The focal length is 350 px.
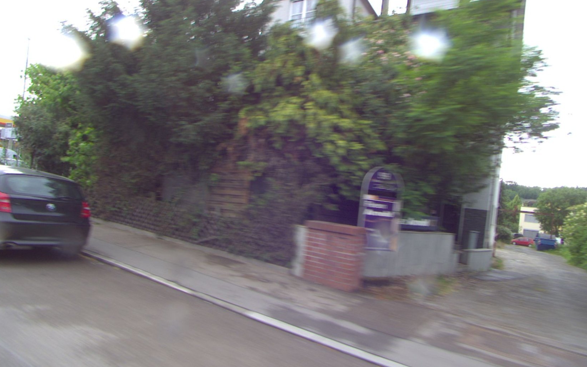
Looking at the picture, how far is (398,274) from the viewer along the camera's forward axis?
902cm

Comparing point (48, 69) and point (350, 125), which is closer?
point (350, 125)

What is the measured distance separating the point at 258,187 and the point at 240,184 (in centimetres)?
192

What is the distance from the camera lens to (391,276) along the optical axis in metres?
8.61

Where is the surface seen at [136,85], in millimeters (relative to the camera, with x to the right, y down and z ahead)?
(-3338, -2009, 7710)

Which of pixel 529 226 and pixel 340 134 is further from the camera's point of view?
pixel 529 226

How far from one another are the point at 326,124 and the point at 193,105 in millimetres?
2884

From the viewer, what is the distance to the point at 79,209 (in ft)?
19.5

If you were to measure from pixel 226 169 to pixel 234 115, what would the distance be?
3.79 ft

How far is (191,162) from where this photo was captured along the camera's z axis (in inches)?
332

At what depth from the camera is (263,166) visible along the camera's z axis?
6786mm

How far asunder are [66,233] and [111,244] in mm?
1854

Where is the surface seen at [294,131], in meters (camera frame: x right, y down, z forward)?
(0.02, -0.93, 6.66)

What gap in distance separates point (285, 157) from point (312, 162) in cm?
63

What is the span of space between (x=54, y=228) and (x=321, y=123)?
476 cm

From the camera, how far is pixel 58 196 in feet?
19.0

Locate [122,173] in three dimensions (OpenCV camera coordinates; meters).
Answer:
(-5.50, -0.30, 11.52)

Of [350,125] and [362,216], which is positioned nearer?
[350,125]

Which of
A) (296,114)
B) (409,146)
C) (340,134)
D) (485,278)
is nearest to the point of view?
(296,114)

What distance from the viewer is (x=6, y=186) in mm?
5265

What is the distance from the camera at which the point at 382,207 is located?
7217 millimetres

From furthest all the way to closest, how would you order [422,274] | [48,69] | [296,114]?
[48,69] → [422,274] → [296,114]

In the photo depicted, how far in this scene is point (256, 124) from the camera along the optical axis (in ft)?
23.2
